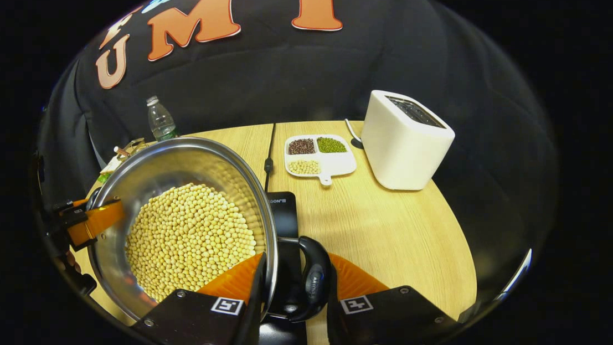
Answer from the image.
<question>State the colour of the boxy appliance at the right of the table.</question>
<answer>White</answer>
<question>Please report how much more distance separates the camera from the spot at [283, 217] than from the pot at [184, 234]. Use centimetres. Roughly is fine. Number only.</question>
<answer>8</answer>
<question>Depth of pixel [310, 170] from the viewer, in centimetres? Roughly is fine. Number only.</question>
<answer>39</answer>
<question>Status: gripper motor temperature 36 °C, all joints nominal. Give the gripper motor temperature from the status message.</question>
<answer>The gripper motor temperature is 36 °C.</answer>
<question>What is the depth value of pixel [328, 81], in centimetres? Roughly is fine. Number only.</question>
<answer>56</answer>
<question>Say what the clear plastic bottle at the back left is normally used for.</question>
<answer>Holding drinks</answer>
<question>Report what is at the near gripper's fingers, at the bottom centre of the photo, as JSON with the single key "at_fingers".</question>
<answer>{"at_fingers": "black rounded handle-like object"}</answer>
